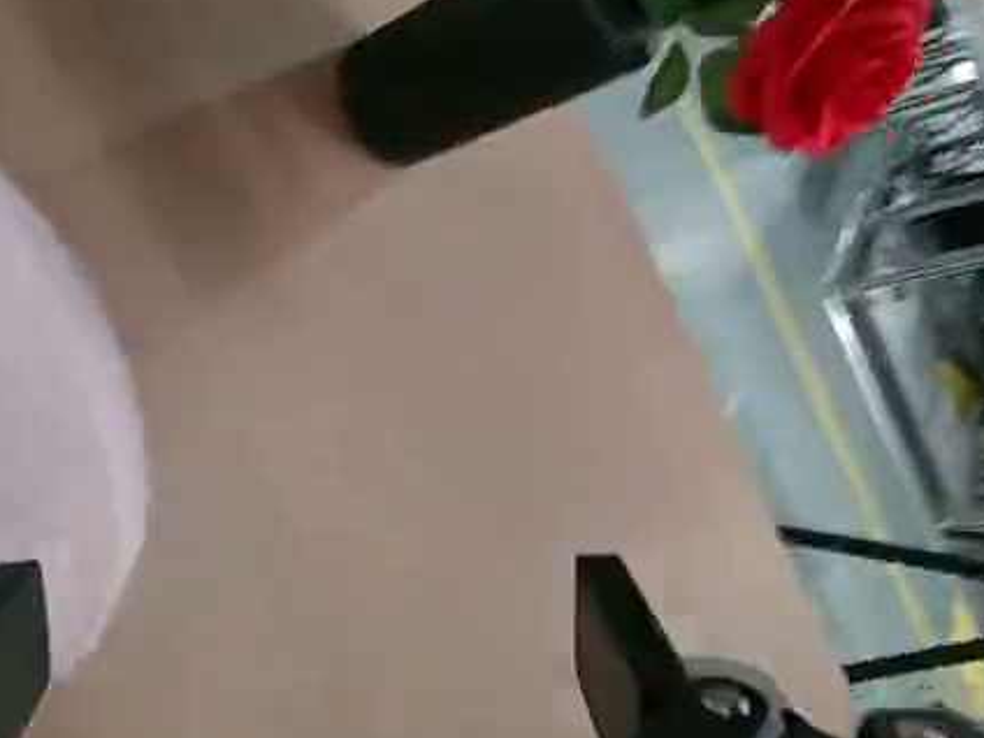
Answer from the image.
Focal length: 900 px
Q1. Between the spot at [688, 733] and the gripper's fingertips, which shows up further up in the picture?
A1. The gripper's fingertips

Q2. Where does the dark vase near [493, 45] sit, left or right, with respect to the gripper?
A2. Right

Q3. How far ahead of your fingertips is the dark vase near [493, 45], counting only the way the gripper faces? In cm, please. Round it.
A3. Approx. 39 centimeters

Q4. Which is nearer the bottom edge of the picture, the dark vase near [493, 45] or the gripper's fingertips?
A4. The gripper's fingertips

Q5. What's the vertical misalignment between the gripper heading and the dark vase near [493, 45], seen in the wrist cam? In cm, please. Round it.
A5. Up 13 centimeters

